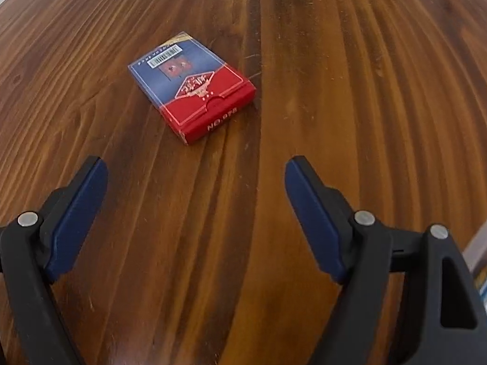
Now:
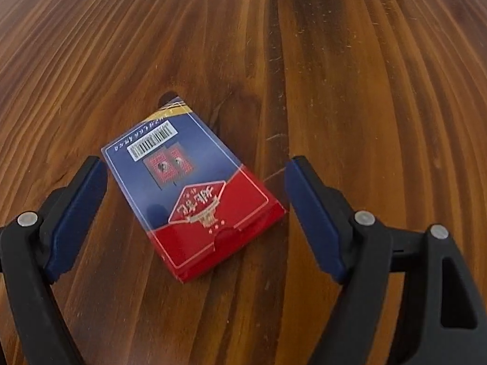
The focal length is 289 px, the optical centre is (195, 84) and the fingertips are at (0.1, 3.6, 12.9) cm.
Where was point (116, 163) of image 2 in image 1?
[139, 72]
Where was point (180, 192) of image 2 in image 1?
[183, 80]
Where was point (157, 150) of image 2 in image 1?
[168, 60]
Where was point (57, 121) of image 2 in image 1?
[89, 63]
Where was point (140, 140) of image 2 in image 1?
[156, 56]
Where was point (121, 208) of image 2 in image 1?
[138, 111]
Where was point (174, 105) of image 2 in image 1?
[180, 36]
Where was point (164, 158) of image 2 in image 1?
[173, 63]
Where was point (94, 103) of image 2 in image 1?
[119, 48]
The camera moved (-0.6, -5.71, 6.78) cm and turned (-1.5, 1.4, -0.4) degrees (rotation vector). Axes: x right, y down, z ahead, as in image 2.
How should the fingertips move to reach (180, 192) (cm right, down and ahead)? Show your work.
Match in image 1: (183, 80)
Lens distortion: small
Without the rotation = (183, 80) rotated by (1.5, -1.4, 0.4) degrees = (176, 72)
Parallax in y = 72 − 192 = -120 px
Pixels from centre = 72 − 84 = -12 px
Depth = (focal length × move down − pixels from centre × move ahead) ÷ parallax = (289 × (-5.71) − (-12) × 6.78) ÷ (-120) = (-1650.19 − (-81.36)) ÷ (-120) = -1568.83 ÷ (-120) = 13.1 cm
Right of the camera ≈ -0.7 cm
Down from the camera ≈ 5.1 cm
From the fingertips = (right, down, depth) − fingertips = (-0.7, 5.1, 13.1) − (0.1, 3.6, 12.9) = (-0.8, 1.5, 0.2) cm
Would closing now pinch that exact spot? maybe
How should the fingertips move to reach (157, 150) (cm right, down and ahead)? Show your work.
Match in image 1: (168, 60)
Lens distortion: small
Without the rotation = (168, 60) rotated by (1.5, -1.4, 0.4) degrees = (161, 52)
Parallax in y = 52 − 150 = -98 px
Pixels from centre = 52 − 84 = -32 px
Depth = (focal length × move down − pixels from centre × move ahead) ÷ parallax = (289 × (-5.71) − (-32) × 6.78) ÷ (-98) = (-1650.19 − (-216.96)) ÷ (-98) = -1433.23 ÷ (-98) = 14.6 cm
Right of the camera = (x − centre x) × depth ÷ focal length = (157 − 195) × 14.6 ÷ 289 = -1.9 cm
Down from the camera = (y − centre y) × depth ÷ focal length = (150 − 84) × 14.6 ÷ 289 = 3.3 cm
From the fingertips = (right, down, depth) − fingertips = (-1.9, 3.3, 14.6) − (0.1, 3.6, 12.9) = (-2.0, -0.3, 1.7) cm
Would closing now pinch that exact spot? no
